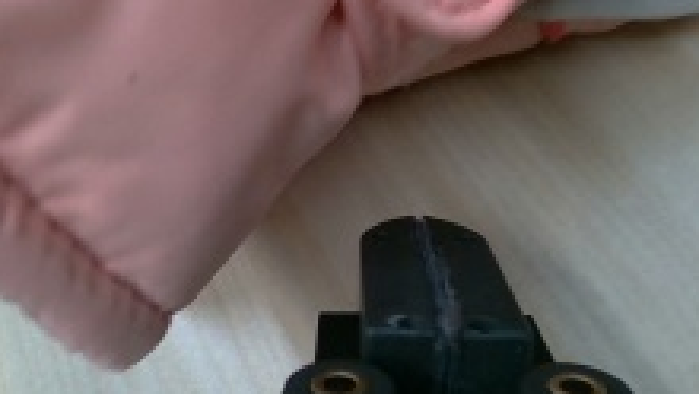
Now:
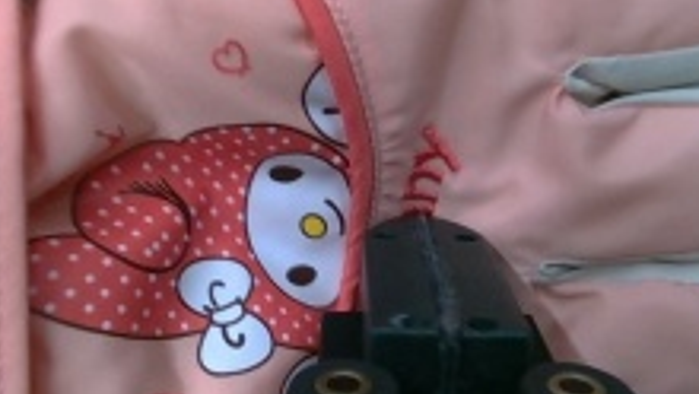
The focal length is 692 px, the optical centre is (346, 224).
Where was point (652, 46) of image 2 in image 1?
out of view
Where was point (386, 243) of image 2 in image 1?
on the gripper
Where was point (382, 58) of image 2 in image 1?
out of view
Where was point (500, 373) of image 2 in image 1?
on the gripper
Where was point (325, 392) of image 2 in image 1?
on the gripper
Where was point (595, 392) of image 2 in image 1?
on the gripper
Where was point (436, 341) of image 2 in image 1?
on the gripper
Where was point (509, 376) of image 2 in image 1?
on the gripper
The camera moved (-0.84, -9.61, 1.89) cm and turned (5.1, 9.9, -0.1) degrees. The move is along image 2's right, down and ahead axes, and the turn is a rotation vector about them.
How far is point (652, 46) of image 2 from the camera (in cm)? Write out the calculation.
Match in image 1: out of view, so can't triangulate
Estimated depth ≈ 9.6 cm
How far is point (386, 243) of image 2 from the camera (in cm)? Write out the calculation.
Match in image 1: it moves with the camera, so can't triangulate
Estimated depth ≈ 9.7 cm
